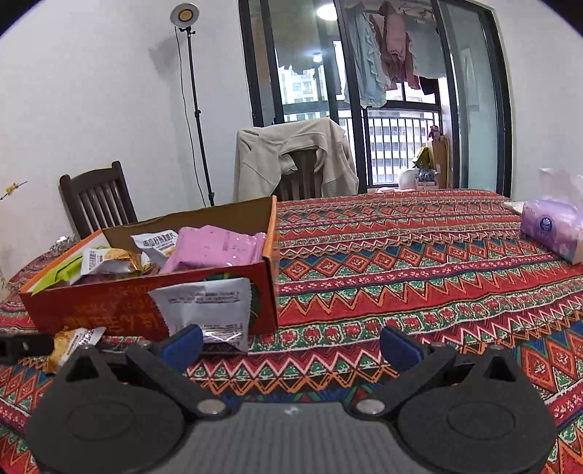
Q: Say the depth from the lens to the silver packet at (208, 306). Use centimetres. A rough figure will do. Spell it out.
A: Nineteen centimetres
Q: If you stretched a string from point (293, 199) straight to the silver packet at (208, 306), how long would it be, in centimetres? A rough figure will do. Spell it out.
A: One hundred three centimetres
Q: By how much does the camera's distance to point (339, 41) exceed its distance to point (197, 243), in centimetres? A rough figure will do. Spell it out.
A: One hundred thirty-two centimetres
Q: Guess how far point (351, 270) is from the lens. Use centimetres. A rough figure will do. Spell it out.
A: Thirty-one centimetres
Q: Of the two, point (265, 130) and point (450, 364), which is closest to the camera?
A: Point (450, 364)
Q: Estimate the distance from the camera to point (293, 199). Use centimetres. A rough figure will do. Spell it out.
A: One hundred eighteen centimetres
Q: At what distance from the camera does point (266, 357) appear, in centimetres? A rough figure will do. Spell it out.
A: Twenty centimetres
